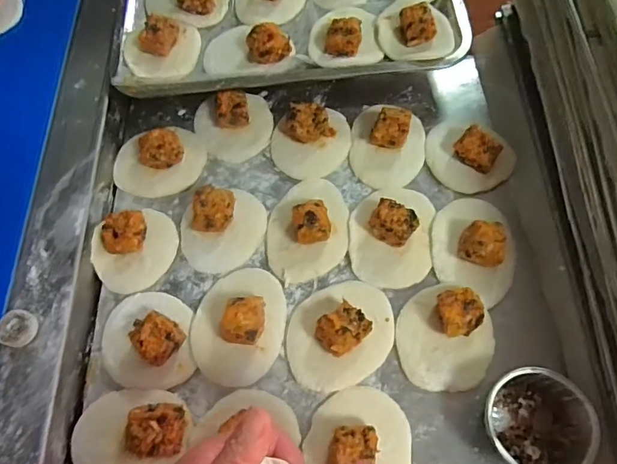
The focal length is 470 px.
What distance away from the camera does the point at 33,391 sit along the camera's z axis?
15.16 inches

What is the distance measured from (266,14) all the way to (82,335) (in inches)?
16.24

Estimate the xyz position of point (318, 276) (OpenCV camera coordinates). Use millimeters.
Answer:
(10, 43, 454)

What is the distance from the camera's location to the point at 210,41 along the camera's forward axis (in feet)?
1.799

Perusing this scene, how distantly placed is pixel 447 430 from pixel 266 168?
0.310 m

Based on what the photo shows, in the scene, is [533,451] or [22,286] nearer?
[533,451]

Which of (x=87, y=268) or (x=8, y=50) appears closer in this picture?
(x=87, y=268)

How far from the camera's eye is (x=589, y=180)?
399mm

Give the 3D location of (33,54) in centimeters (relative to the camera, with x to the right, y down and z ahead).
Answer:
(-34.0, -22.0, 57.9)

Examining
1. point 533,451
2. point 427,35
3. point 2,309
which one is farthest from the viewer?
point 427,35

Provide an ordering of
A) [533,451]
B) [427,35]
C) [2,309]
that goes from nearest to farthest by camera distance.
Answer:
[533,451] → [2,309] → [427,35]

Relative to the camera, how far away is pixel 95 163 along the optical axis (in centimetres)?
48.5

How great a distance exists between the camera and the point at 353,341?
398 mm

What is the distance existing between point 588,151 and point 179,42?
0.442 meters

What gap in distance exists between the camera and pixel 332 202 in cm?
48.1

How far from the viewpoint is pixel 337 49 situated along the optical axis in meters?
0.504

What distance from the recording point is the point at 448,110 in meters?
0.529

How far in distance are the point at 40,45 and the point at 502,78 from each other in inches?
22.13

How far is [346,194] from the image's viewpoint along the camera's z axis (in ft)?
1.615

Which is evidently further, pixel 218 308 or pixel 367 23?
pixel 367 23

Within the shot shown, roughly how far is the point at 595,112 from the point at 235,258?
0.349 m

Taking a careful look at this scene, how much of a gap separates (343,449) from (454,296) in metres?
0.155

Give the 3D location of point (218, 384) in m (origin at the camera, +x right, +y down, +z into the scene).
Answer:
(-0.080, 0.135, 0.414)
